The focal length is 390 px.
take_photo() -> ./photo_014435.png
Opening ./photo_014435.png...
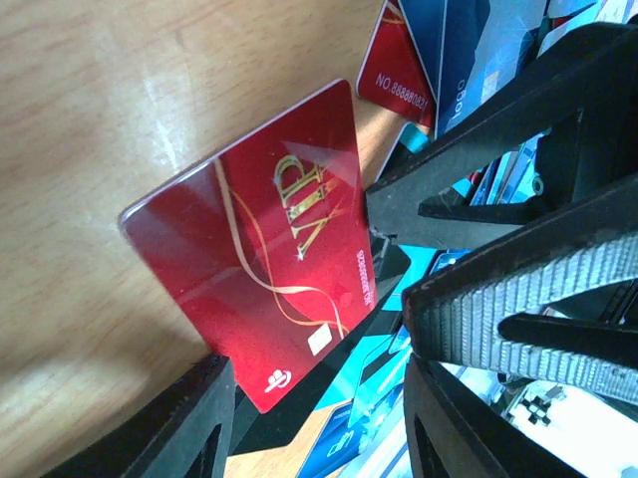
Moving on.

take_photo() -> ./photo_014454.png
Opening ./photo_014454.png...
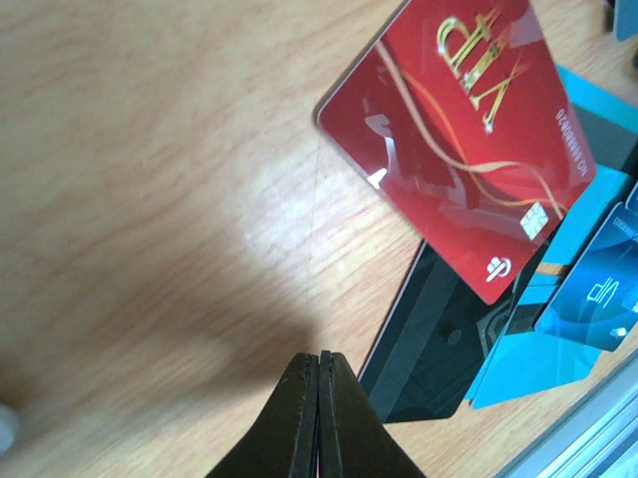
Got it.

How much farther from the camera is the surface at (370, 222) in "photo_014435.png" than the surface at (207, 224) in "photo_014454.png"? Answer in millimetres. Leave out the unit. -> 35
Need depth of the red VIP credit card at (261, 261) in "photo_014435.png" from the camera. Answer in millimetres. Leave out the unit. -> 89
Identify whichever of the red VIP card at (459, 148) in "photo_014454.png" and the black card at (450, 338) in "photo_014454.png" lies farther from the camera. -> black card
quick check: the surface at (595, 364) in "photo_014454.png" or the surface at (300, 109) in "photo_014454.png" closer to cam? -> surface at (300, 109) in "photo_014454.png"
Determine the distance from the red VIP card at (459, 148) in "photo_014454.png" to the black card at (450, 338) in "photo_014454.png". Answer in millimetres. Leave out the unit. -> 62
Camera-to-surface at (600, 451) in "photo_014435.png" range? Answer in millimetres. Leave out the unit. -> 2684
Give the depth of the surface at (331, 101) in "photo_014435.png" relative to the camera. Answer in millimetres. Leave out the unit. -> 83
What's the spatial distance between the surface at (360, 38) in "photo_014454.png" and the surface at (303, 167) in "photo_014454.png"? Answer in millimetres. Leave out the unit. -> 27
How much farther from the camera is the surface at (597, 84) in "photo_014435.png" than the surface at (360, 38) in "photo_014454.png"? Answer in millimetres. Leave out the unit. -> 22
